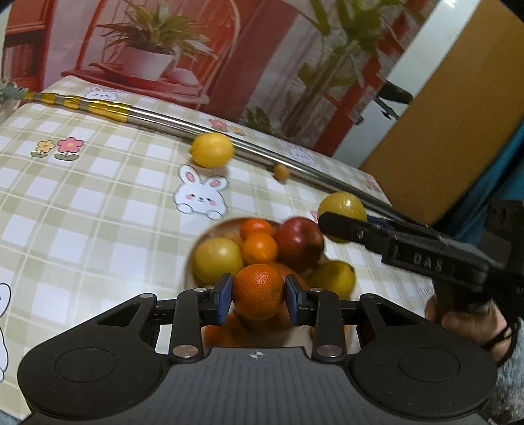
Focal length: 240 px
What's the minimum gripper opening that fits around the lemon near (212, 149) in centimetres? Just the number. 6
Camera-to-glossy red apple range in centimetres? Just the number. 23
Checking: how far is the orange near (257, 285) from my camera right now in centimetres? Just the number. 13
Tell me the distance between the camera and the lemon near (212, 149). Use centimetres. Just the number. 31
